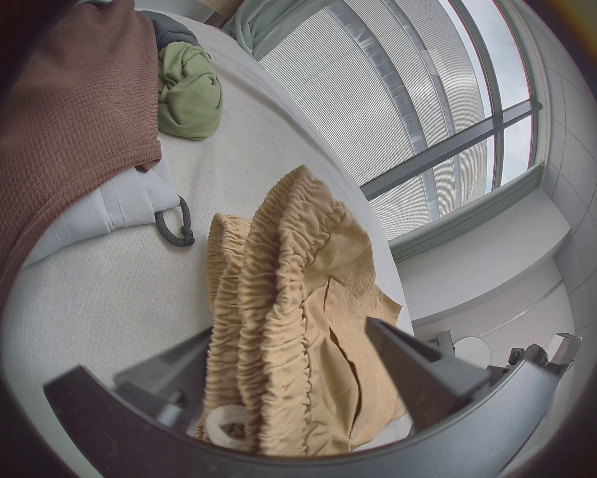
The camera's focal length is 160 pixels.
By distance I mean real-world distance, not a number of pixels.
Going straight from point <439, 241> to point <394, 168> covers 1.14 metres.
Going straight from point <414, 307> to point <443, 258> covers 0.69 metres.
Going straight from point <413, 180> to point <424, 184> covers 0.16 metres.
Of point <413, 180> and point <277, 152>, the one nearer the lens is point <277, 152>.
